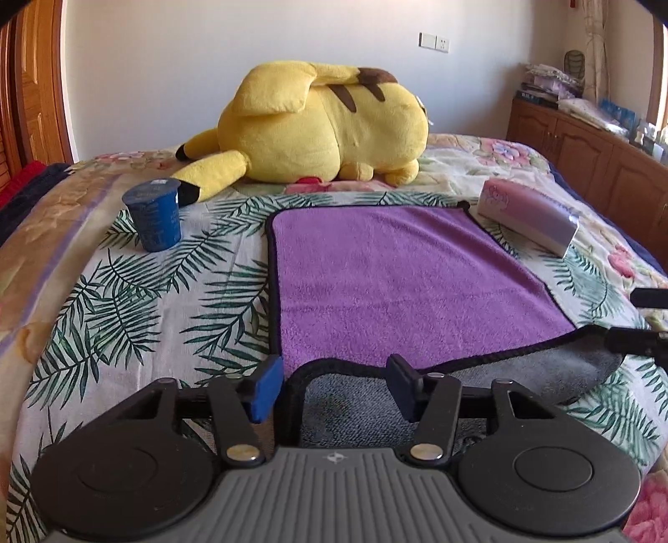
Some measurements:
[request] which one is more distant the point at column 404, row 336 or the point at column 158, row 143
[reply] the point at column 158, row 143
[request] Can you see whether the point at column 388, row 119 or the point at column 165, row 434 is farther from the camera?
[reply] the point at column 388, row 119
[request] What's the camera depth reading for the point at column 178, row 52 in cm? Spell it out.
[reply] ninety-nine centimetres
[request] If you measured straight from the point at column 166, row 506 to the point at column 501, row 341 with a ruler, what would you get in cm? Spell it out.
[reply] twenty-five centimetres
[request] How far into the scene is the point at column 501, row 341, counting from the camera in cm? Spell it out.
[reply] twenty-three centimetres
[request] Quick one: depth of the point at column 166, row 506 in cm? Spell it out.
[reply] four centimetres
